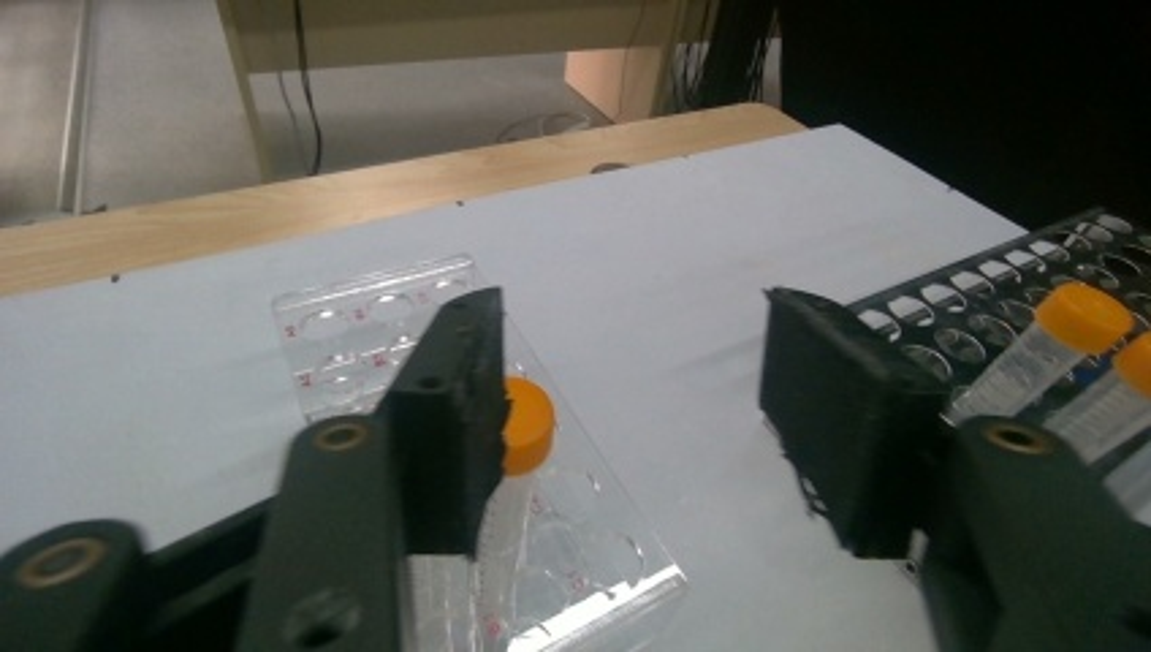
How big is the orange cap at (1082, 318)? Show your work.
Actual size ~ 2.0 cm
Opposite edges: (1061, 341), (1107, 294)
Size in the image = sqrt((1107 - 1061)**2 + (341 - 294)**2) = 66 px
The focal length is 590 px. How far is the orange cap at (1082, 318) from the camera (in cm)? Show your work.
Depth = focal length * actual size / size in the image = 590 * 2.0 / 66 = 17.9 cm
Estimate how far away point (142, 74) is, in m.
2.035
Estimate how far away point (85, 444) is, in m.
0.242
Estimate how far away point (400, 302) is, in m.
0.223
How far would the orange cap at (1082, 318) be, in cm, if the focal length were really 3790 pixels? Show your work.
Depth = focal length * actual size / size in the image = 3790 * 2.0 / 66 = 114.8 cm
